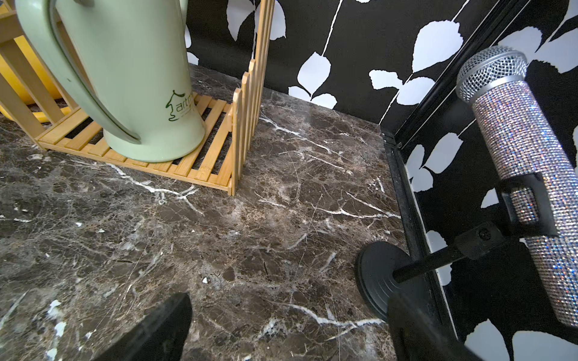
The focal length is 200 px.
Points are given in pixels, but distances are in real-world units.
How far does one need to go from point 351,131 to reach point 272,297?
420 mm

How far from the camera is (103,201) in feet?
0.92

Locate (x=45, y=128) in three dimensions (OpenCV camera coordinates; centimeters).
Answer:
(-36.1, -8.0, 30.4)

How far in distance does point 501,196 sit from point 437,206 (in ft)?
1.00

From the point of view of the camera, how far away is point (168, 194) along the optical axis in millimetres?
311

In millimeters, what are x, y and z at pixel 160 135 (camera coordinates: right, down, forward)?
(-177, -65, 286)

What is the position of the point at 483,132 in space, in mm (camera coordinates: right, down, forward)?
(197, -49, 203)

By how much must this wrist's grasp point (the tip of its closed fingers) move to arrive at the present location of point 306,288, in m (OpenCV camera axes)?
(0.027, 0.082, 0.185)

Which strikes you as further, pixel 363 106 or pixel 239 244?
pixel 363 106

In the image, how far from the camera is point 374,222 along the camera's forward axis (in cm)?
37.6

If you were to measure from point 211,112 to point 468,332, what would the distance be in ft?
1.92

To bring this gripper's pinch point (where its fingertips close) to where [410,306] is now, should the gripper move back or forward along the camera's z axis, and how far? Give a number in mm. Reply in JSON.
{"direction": "back", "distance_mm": 17}

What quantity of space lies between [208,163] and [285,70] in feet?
1.10

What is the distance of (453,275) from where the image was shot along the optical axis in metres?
0.37

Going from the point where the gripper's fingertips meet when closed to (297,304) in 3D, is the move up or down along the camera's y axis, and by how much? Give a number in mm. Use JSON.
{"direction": "down", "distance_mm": 95}

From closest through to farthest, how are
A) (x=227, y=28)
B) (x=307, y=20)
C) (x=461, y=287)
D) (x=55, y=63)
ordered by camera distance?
(x=55, y=63), (x=461, y=287), (x=307, y=20), (x=227, y=28)

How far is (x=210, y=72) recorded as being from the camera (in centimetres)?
52.5

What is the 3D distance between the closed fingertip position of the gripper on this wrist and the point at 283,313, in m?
0.19

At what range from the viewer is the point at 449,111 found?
0.48 m

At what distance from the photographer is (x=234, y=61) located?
0.53 metres

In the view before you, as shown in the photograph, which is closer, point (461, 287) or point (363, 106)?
point (461, 287)

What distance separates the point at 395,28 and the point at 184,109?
1.512 feet

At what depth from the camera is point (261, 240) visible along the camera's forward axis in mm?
304

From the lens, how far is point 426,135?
0.53m

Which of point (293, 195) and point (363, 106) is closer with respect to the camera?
point (293, 195)

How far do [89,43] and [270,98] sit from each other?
37.3 cm

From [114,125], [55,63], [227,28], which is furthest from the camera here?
[227,28]
